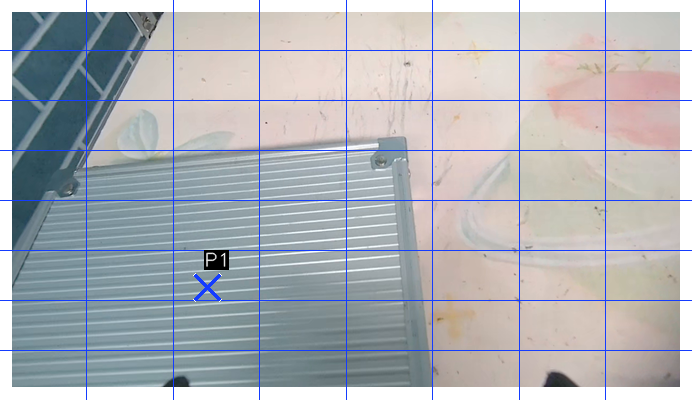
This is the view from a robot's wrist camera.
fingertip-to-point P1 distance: 16.0 cm
